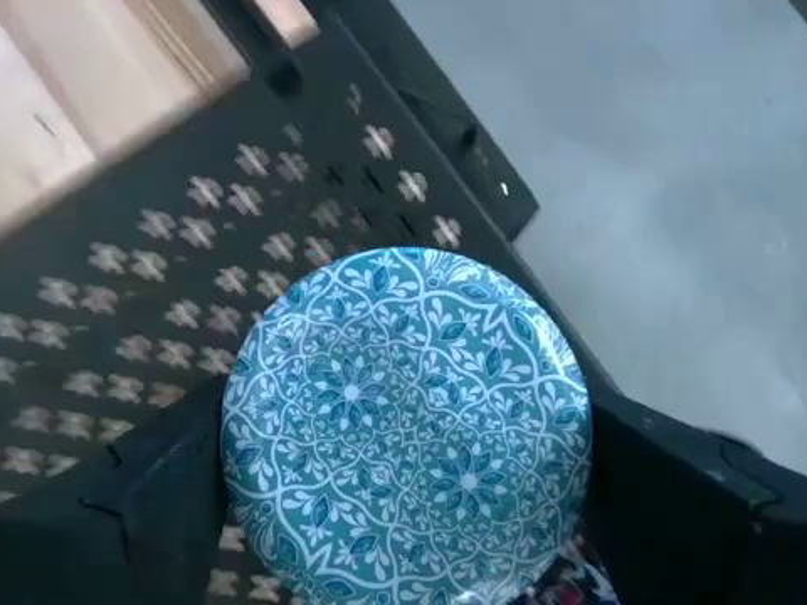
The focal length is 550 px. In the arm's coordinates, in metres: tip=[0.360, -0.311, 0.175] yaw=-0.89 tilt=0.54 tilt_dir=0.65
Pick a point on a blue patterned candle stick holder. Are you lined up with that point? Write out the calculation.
Blue patterned candle stick holder: at (404, 420)
Spot straight below the gripper: (405, 397)
Gap right in the image ≈ -0.003 m
Gap up in the image ≈ -0.004 m
Image right, in the arm's axes = (cos(yaw), sin(yaw)) = (cos(-0.89), sin(-0.89)) = (0.629, -0.777)
Image up, in the arm's axes = (-sin(yaw), cos(yaw)) = (0.777, 0.629)
Move = gap right · image right + gap up · image up = -0.003 · (0.629, -0.777) + (-0.004) · (0.777, 0.629) = (-0.005, 0.000) m
Goal = tip + move = (0.360, -0.311) + (-0.005, 0.000) = (0.355, -0.311) m
Distance to move = √((-0.005)² + 0.000²) = 0.005 m
Lined up (within 0.02 m)? 0.005 < 0.02, so yes
